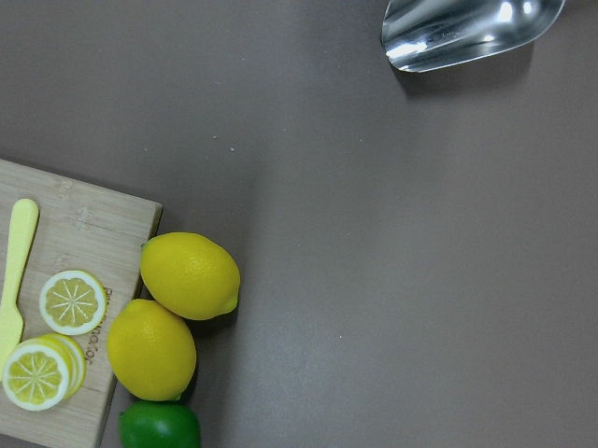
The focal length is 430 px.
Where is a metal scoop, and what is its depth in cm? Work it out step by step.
Pixel: (428, 35)
Opposite edges: (381, 35), (539, 35)
Size in pixels = 539 - 381 = 158 px
Real size ≈ 13.0 cm
Distance from the camera = focal length * real size / size in pixels = 430 * 13.0 / 158 = 35.4 cm
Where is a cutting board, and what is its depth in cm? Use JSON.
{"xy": [94, 228], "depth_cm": 38.7}
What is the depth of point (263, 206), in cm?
40.2
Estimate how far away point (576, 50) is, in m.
0.397
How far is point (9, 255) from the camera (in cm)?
38.3
